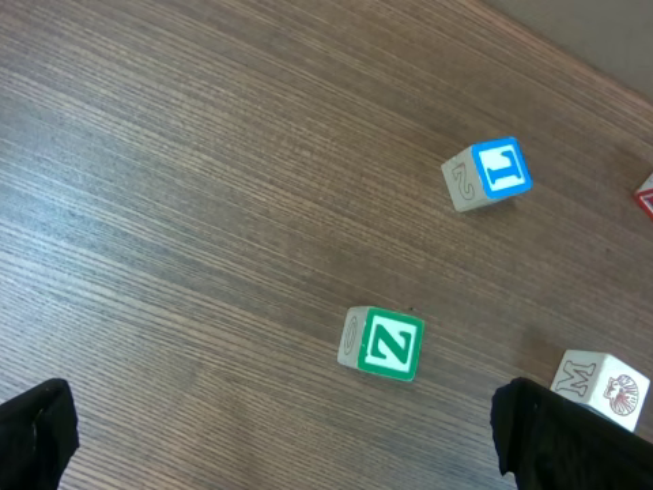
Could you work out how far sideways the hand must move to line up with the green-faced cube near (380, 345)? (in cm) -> right: 4 cm
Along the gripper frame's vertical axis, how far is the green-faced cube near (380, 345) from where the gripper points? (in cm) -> down: 6 cm
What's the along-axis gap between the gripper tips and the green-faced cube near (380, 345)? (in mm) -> 95 mm
